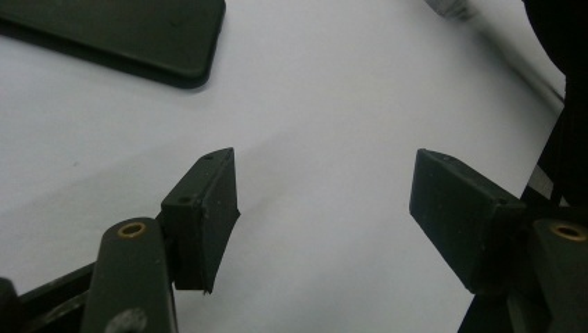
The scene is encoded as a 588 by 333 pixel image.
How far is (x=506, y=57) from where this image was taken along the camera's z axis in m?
0.346

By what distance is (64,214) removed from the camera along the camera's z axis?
0.120 meters

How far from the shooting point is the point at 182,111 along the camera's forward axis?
15.8 cm

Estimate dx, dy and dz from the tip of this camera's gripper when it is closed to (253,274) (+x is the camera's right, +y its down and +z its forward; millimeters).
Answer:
(-29, 48, 28)

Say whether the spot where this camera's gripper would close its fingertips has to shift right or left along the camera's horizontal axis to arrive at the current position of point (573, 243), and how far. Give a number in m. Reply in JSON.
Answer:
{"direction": "right", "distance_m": 0.047}

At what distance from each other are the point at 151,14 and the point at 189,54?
0.100ft

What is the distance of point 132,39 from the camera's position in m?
0.152

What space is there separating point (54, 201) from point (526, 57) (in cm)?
47.7

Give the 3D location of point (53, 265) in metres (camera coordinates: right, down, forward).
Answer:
(-0.091, 0.037, 0.112)

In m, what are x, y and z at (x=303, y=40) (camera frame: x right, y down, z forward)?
(0.006, -0.091, 0.218)

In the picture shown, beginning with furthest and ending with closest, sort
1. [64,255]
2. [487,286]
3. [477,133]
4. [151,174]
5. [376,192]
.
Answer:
[477,133] > [376,192] > [151,174] > [64,255] > [487,286]

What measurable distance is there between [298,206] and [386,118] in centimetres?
10.3

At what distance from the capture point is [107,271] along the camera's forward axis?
55mm

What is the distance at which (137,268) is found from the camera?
0.185 feet

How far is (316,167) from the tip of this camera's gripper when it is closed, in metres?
0.067

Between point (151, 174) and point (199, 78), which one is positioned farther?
point (199, 78)

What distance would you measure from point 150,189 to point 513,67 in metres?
0.399

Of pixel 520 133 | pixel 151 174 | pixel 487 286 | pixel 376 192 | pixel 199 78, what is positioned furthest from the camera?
pixel 520 133

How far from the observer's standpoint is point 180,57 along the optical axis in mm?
159

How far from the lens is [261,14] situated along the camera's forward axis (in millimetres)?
212

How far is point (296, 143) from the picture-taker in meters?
0.179

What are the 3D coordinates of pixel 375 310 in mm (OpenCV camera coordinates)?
(42, 75, 157)

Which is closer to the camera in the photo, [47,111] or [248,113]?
[47,111]

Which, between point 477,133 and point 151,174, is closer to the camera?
point 151,174

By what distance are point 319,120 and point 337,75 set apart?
46 mm

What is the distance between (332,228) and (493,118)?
0.710 ft

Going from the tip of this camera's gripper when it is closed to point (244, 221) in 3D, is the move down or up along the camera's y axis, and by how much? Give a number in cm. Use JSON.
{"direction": "down", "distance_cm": 2.5}
